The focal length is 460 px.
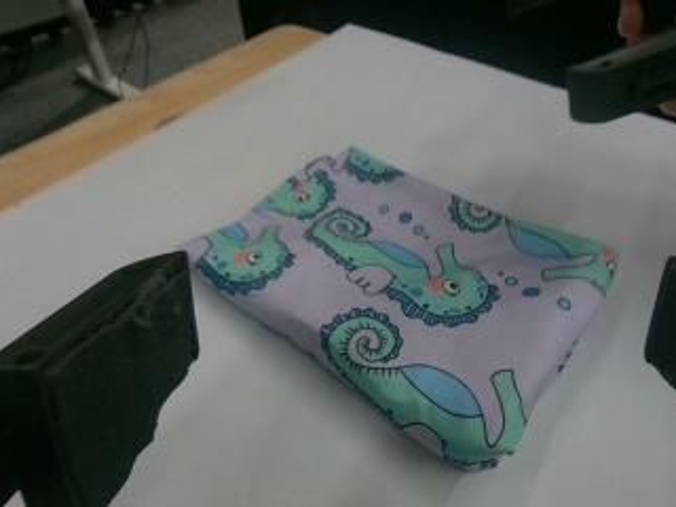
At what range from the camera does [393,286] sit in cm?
23.5

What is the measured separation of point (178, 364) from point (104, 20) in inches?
95.10

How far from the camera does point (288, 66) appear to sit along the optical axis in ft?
1.56

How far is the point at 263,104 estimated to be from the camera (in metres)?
0.42

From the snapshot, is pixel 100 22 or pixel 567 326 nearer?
pixel 567 326

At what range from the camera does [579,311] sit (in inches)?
8.30

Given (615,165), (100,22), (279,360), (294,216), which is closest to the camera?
(279,360)

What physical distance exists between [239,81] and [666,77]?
1.403ft

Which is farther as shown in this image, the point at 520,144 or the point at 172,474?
the point at 520,144

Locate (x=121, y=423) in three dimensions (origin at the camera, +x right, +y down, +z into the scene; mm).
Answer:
(-31, 24, 68)

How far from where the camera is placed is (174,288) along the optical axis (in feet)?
0.26

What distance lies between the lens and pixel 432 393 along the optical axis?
19.5 cm

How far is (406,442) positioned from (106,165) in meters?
0.30

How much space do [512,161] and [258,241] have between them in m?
0.22

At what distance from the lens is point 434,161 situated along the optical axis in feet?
1.19

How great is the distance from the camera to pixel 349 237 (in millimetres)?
273

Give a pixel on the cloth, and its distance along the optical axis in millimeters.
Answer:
[406, 286], 233 millimeters

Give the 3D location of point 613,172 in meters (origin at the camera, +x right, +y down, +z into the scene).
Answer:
(0.225, -0.066, 0.354)
